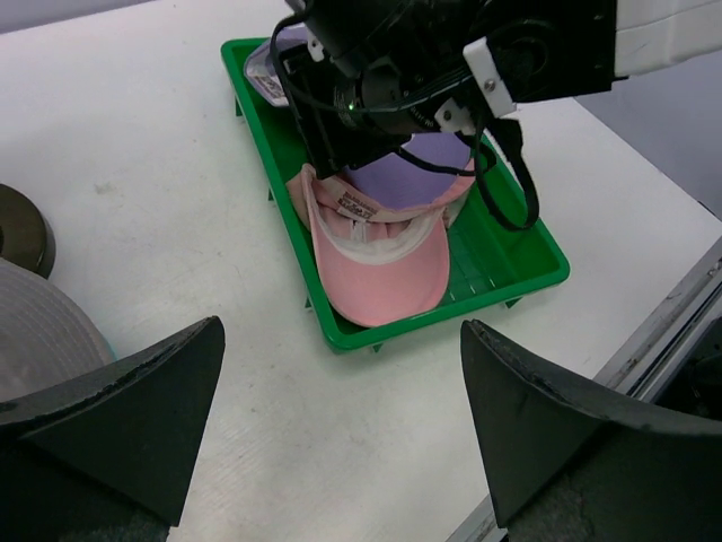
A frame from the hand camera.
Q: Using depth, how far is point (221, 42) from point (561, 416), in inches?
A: 24.6
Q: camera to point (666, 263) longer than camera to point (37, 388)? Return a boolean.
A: True
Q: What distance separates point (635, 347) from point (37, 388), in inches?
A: 20.2
